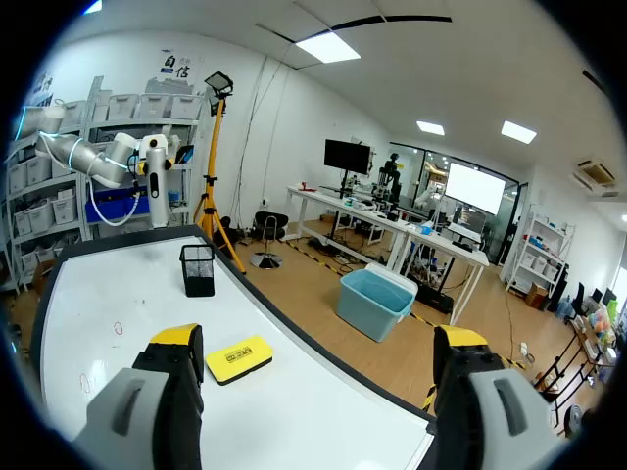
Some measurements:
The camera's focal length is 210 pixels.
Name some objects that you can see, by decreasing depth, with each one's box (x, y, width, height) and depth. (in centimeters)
- black monitor: [324, 139, 46, 35], 229.0 cm
- black stool: [250, 212, 39, 57], 187.0 cm
- yellow tripod: [193, 97, 53, 177], 181.9 cm
- white table: [284, 186, 124, 82], 167.4 cm
- white projection screen: [445, 163, 61, 52], 157.6 cm
- light blue plastic bin: [337, 269, 77, 73], 133.0 cm
- white table: [394, 225, 95, 100], 126.9 cm
- black mesh pen holder: [179, 245, 36, 53], 36.7 cm
- yellow whiteboard eraser: [206, 336, 66, 49], 24.4 cm

